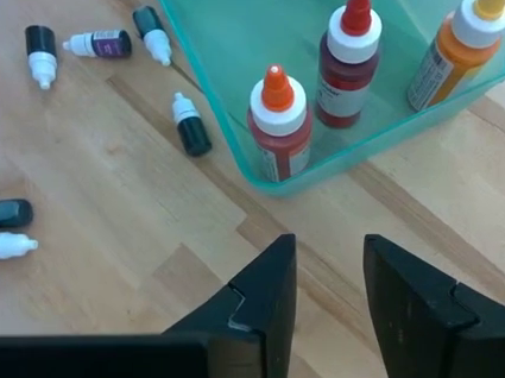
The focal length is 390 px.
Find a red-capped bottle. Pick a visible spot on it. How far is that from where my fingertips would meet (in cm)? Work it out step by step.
Where the fingertips would meet: at (338, 256), depth ≈ 10.9 cm
Red-capped bottle: at (348, 46), depth ≈ 19.5 cm
Forward = object depth - fingertip depth = 19.5 - 10.9 = 8.6 cm
Right of the fingertips ≈ 1.3 cm
Down from the fingertips ≈ -9.1 cm
Distance = √(forward² + right² + down²) = √(8.6² + 1.3² + (-9.1)²) = 12.6 cm
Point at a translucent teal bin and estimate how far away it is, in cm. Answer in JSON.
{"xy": [248, 20], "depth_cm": 30.9}
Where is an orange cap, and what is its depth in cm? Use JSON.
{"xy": [277, 96], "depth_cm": 17.6}
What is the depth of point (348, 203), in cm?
27.2
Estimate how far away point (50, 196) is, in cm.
27.3
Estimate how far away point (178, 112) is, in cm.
27.1
